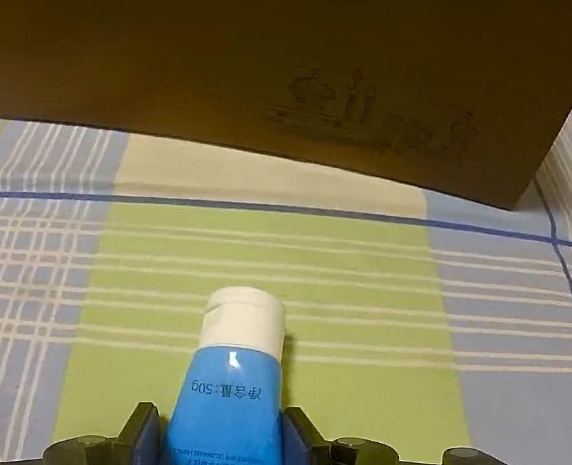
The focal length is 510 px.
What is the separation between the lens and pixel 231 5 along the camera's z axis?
19.4cm

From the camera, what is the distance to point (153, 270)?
203 mm

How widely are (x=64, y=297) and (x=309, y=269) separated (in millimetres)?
100

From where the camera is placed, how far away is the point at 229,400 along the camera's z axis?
12.6 cm

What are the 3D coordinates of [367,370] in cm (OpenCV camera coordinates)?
(3.1, 5.0, 18.6)

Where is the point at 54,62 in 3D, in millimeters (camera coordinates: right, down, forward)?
(-109, -86, 223)

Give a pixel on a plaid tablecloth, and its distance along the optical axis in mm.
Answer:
(289, 247), 219 mm

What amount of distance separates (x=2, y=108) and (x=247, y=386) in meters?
0.22

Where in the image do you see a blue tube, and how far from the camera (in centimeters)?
[231,406], 12.5 centimeters

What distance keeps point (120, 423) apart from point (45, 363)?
0.124 ft

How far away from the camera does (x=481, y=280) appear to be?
22.2 centimetres

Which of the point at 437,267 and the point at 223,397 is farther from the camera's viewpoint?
the point at 437,267

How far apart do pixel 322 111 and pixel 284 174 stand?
3.7cm

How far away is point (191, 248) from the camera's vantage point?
0.21 m

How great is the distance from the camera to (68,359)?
6.77 inches

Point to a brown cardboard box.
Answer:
[220,25]

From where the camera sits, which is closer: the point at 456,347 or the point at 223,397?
the point at 223,397

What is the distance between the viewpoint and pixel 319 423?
170 mm

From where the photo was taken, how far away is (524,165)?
22.9cm
